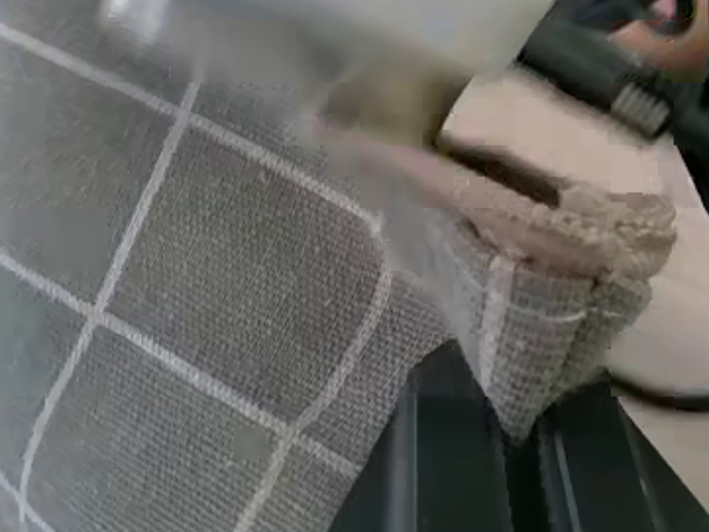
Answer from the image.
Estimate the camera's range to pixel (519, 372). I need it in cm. That's 6.9 cm.
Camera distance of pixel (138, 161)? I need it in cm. The depth is 12.8 cm.
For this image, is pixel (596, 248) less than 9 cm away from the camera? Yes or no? Yes.
